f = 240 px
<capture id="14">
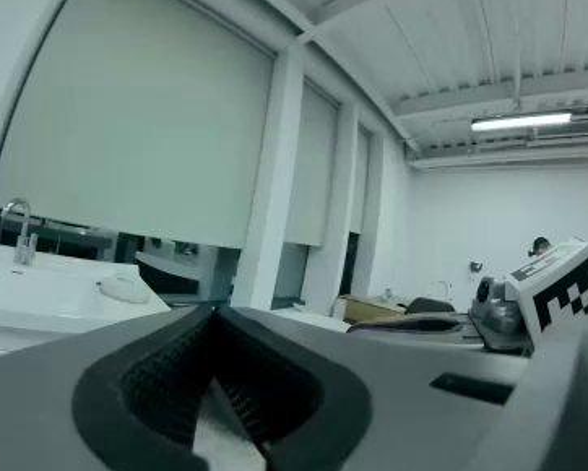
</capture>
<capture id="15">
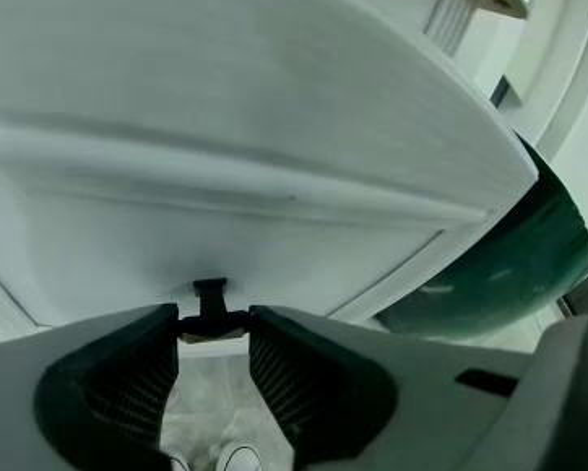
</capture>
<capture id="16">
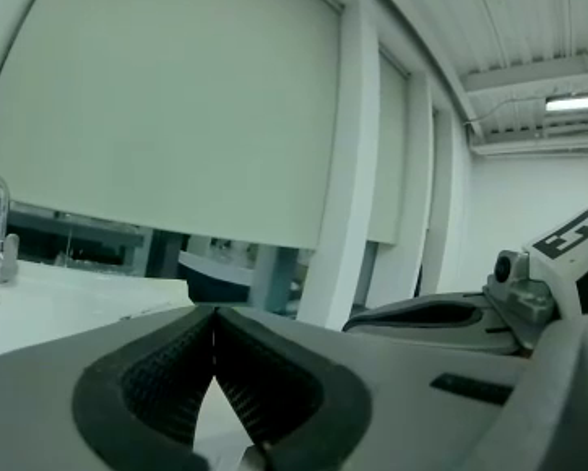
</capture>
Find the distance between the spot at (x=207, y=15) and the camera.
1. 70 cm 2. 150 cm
1.
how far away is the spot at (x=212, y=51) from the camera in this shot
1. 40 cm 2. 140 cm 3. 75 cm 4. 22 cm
3.
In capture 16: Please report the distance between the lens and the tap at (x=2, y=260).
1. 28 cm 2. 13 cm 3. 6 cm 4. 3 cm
1.
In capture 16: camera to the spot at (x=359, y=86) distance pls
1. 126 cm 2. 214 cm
1.
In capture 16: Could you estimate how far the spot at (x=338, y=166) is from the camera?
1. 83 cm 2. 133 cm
2.
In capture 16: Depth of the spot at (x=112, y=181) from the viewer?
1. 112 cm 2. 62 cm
2.
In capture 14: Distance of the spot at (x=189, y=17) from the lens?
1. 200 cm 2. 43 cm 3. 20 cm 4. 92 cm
4.
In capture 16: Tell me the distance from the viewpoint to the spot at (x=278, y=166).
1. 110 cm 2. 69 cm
1.
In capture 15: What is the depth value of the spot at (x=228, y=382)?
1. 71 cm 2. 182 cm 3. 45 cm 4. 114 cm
3.
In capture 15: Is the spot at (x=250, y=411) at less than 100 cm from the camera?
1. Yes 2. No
1.
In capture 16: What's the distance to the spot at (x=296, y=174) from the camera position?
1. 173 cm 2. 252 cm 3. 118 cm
3.
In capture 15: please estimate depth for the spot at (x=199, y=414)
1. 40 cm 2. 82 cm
1.
